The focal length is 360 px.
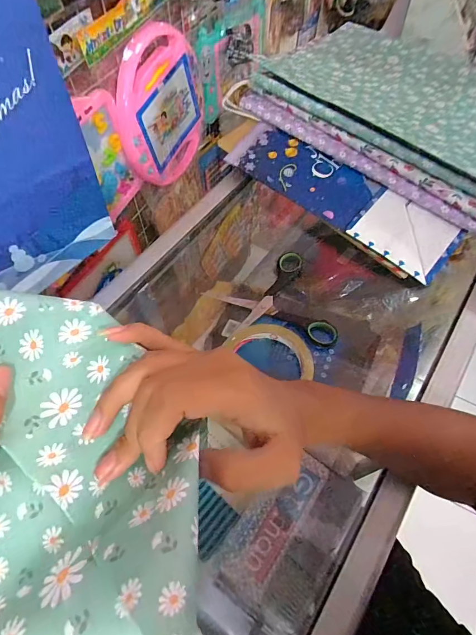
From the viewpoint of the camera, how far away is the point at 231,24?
0.808 meters

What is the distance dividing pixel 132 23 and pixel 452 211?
1.944 feet

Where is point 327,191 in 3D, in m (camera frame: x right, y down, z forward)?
(0.119, -0.168, 0.478)

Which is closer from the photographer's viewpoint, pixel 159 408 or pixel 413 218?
pixel 159 408

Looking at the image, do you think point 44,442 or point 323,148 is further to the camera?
point 323,148

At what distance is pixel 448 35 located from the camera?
607 mm

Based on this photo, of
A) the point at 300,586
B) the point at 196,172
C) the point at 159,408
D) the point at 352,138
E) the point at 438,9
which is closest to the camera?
the point at 159,408

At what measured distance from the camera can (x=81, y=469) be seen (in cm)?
17.9

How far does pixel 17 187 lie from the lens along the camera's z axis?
39.0 centimetres

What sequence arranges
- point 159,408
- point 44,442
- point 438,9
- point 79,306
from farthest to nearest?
point 438,9 > point 79,306 > point 44,442 > point 159,408

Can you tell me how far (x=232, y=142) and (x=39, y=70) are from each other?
26.0 cm

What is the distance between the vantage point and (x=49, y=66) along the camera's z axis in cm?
34.7

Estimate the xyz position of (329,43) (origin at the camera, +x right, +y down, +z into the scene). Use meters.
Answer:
(0.163, -0.487, 0.643)

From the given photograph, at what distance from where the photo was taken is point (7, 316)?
0.582 ft

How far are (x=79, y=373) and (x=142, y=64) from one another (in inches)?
25.85

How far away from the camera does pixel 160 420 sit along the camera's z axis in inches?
6.29

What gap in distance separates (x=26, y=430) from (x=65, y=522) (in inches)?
1.92

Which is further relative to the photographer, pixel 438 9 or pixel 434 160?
pixel 438 9

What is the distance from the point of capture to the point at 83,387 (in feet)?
0.647

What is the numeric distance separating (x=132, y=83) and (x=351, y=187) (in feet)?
1.441

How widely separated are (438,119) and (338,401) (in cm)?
49.1

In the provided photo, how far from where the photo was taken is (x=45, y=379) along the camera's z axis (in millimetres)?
195

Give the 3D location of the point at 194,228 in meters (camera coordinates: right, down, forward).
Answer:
(-0.058, -0.121, 0.487)
